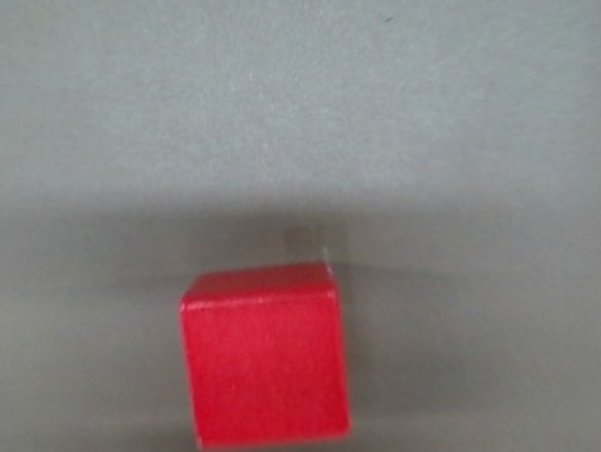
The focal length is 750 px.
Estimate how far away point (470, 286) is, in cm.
28.5
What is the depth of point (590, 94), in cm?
26.8
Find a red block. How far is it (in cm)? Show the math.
Location: (262, 328)
Opposite edges: (187, 364), (341, 349)
Apparent size = √((341 − 187)² + (364 − 349)²) = 155 px
Physical size ≈ 4.9 cm
Distance = focal length × physical size / apparent size = 750 × 4.9 / 155 = 23.7 cm
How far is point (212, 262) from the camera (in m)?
0.283
